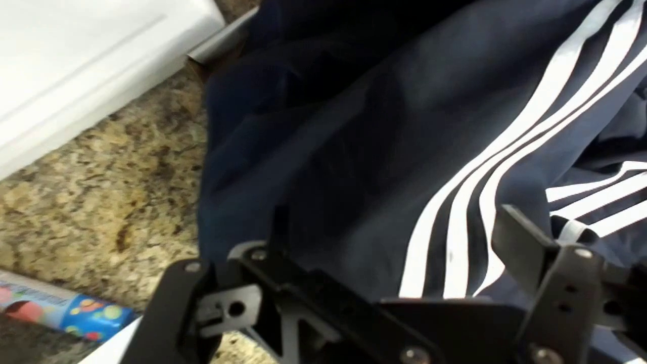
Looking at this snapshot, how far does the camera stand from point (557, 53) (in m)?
0.17

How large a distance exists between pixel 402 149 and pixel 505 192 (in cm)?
8.5

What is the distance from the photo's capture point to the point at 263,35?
26.9cm

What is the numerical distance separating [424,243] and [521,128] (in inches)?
2.69

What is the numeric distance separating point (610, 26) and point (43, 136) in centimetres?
38.0

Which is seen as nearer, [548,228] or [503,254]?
[503,254]

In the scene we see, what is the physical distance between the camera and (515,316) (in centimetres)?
9.0

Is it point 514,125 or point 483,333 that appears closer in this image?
point 483,333

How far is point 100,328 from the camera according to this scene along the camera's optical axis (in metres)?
0.34

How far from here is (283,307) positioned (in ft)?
0.31

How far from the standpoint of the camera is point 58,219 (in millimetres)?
356

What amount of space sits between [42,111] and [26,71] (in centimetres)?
2.9

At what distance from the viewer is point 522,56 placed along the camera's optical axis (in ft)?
0.58

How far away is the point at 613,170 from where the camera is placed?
0.898ft

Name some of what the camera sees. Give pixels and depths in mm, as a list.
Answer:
- black jersey (364, 151): 166 mm

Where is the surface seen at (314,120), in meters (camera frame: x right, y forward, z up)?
(-0.005, 0.179, 0.030)

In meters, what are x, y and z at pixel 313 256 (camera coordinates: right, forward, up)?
(-0.006, 0.166, -0.033)

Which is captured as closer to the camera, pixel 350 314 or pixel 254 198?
pixel 350 314
